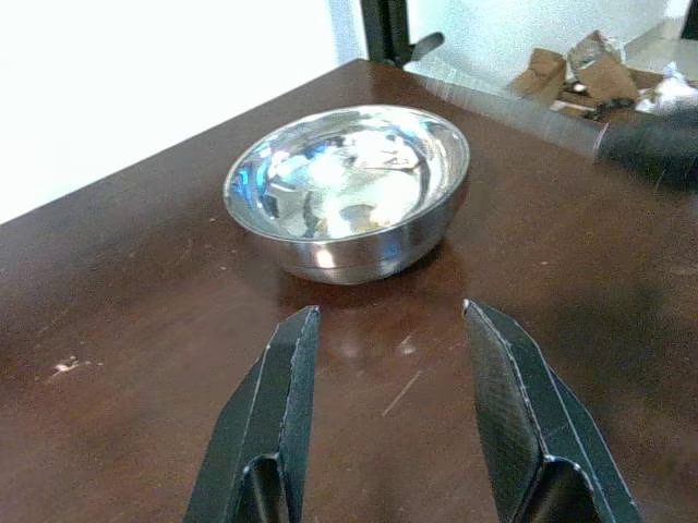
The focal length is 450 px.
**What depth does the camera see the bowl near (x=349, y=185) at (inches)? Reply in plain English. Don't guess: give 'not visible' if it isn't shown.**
Looks like 13.4 in.

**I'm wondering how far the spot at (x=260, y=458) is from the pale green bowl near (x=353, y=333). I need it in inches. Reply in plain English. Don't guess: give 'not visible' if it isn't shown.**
not visible

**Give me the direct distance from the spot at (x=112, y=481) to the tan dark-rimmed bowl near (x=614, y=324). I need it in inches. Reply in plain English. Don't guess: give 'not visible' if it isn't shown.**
not visible

